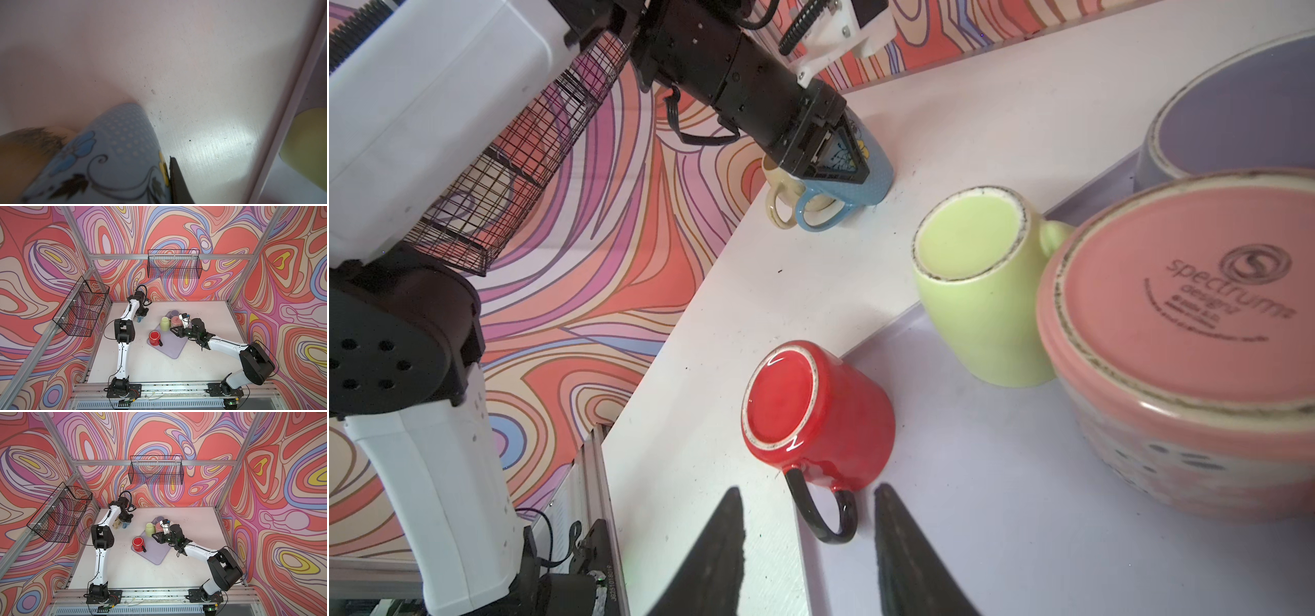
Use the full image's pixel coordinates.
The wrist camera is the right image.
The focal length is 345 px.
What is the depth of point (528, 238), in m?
0.525
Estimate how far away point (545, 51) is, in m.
0.197
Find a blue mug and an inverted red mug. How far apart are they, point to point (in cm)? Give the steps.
Blue mug: at (877, 178), depth ≈ 36.8 cm
Inverted red mug: at (825, 411), depth ≈ 21.0 cm
Difference in the image plane ≈ 19.9 cm
Depth difference = 36.8 − 21.0 = 15.8 cm
Distance = √(difference in the image plane² + depth difference²) = √(19.9² + 15.8²) = 25.4 cm
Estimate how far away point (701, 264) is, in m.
0.680
